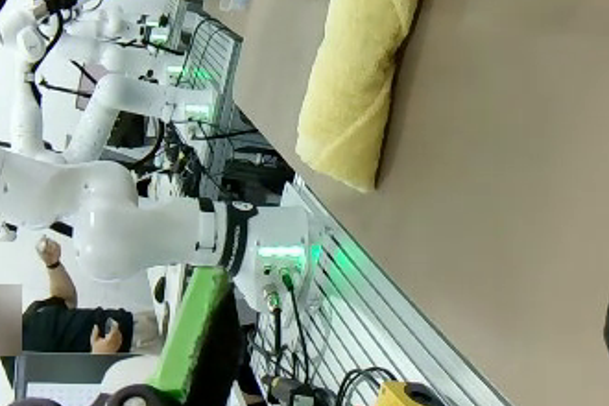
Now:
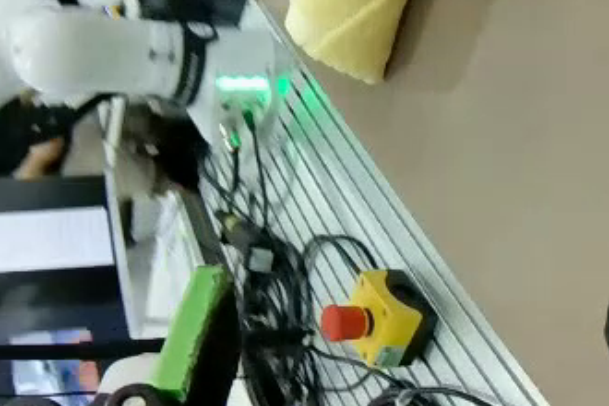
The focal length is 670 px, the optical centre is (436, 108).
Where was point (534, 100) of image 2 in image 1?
[471, 164]
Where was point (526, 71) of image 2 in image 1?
[465, 145]
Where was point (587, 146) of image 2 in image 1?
[506, 182]
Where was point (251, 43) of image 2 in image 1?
[288, 218]
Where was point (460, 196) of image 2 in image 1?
[430, 255]
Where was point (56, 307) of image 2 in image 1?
out of view
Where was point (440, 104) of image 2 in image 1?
[413, 192]
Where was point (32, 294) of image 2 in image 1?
out of view
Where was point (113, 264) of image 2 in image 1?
out of view
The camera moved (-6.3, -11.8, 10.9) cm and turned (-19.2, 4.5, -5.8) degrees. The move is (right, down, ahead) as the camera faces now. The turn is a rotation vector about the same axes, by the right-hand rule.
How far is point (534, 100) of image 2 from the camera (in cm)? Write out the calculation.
Match in image 1: (471, 164)
Lens distortion: small
With the camera's turn undone = (471, 164) rotated by (19.2, -4.5, 5.8) degrees = (424, -63)
Parallax in y = -63 - 100 = -163 px
Pixels from centre = -63 - 108 = -171 px
Depth = (focal length × move down - pixels from centre × move ahead) / parallax = (670 × (-11.8) - (-171) × 10.9) / (-163) = (-7906 - (-1863.9)) / (-163) = -6042.1 / (-163) = 37.1 cm
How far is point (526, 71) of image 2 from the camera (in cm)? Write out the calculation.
Match in image 1: (465, 145)
Lens distortion: small
With the camera's turn undone = (465, 145) rotated by (19.2, -4.5, 5.8) degrees = (420, -84)
Parallax in y = -84 - 71 = -155 px
Pixels from centre = -84 - 108 = -192 px
Depth = (focal length × move down - pixels from centre × move ahead) / parallax = (670 × (-11.8) - (-192) × 10.9) / (-155) = (-7906 - (-2092.8)) / (-155) = -5813.2 / (-155) = 37.5 cm
